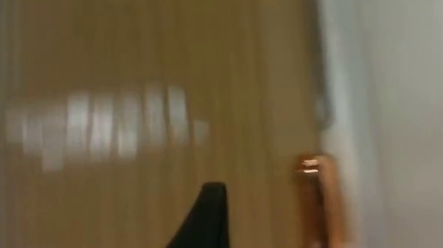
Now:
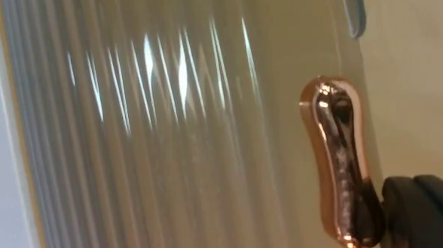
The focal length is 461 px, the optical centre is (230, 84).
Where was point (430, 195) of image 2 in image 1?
on the gripper
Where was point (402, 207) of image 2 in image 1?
on the gripper
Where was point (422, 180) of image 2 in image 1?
on the gripper
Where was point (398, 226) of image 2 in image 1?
on the gripper
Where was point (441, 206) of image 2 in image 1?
on the gripper
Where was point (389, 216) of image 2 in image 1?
on the gripper
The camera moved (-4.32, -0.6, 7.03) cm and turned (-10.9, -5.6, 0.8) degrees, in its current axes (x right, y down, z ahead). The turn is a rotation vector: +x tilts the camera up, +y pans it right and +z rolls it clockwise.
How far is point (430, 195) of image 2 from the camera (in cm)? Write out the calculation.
In image 1: it moves with the camera, so can't triangulate
Depth by eye ≈ 10.5 cm
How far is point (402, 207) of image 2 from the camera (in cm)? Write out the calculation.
In image 1: it moves with the camera, so can't triangulate
Depth by eye ≈ 10.1 cm
